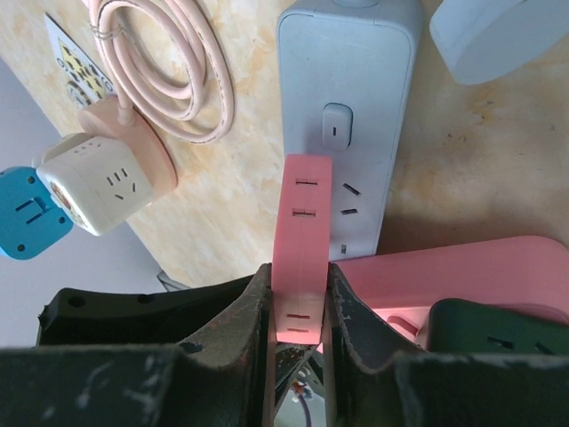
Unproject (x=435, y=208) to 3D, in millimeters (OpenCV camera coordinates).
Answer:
(69, -2, 172)

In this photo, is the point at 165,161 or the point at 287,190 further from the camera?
the point at 165,161

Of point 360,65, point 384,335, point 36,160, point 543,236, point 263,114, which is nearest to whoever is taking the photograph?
point 384,335

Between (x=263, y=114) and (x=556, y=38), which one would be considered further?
(x=263, y=114)

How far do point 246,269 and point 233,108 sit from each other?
19.8 centimetres

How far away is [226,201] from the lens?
1.059 ft

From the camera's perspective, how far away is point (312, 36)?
119 millimetres

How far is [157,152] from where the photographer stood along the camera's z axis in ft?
1.092

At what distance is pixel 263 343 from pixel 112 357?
0.044 metres

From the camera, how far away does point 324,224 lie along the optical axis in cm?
13.0

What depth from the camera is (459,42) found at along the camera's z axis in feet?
0.302

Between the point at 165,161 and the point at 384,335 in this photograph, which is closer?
the point at 384,335

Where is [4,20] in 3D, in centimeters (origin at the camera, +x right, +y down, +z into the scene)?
(-29.2, -20.3, 42.4)

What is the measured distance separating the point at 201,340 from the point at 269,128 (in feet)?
0.530

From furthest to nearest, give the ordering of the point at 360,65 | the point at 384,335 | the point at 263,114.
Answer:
the point at 263,114 > the point at 360,65 > the point at 384,335

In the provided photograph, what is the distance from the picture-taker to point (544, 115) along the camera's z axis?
0.117m

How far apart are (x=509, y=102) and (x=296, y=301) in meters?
0.096

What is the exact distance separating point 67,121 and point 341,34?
1.584ft

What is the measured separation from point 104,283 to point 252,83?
57.4 centimetres

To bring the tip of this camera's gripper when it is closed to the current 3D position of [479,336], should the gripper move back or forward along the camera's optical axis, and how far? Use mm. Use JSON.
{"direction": "back", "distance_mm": 32}

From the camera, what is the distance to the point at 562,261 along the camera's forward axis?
5.18 inches

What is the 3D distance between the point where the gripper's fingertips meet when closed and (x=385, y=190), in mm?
44

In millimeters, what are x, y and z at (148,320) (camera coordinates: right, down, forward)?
(-71, 56, 205)

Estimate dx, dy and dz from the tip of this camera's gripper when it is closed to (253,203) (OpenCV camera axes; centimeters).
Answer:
(-3.0, -2.9, 14.2)

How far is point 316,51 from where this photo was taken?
12.2cm

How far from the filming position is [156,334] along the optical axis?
21.0 centimetres

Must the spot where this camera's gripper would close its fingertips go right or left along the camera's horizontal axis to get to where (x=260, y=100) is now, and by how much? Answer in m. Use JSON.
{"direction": "left", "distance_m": 0.020}
